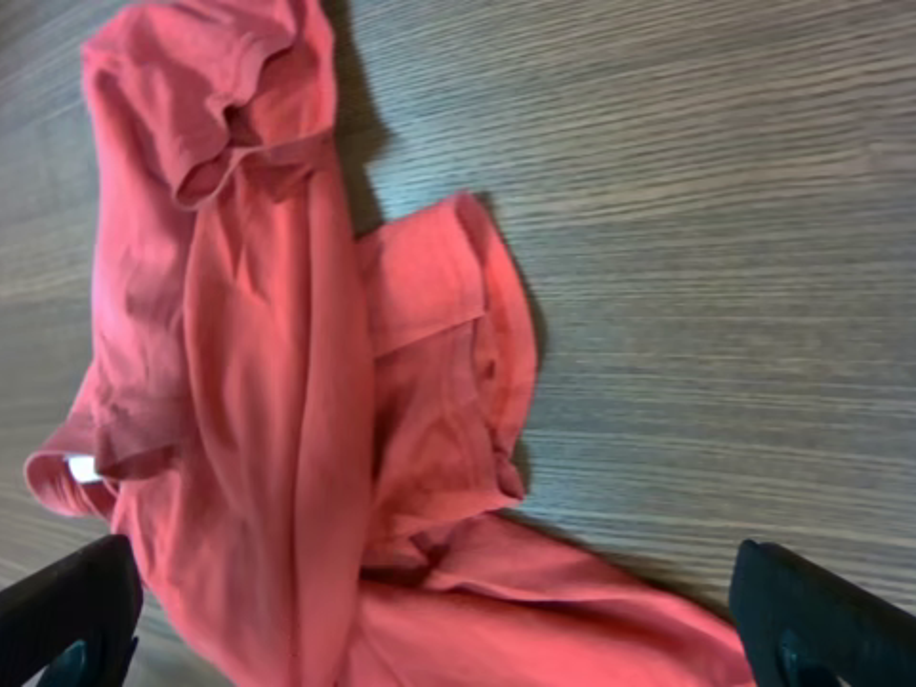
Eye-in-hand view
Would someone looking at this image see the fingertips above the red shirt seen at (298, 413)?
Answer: No.
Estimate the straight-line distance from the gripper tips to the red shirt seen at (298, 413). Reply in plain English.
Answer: Around 0.186m, I'd say.
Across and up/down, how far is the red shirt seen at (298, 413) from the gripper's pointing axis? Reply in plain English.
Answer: It's 0.066m to the left and 0.069m down.
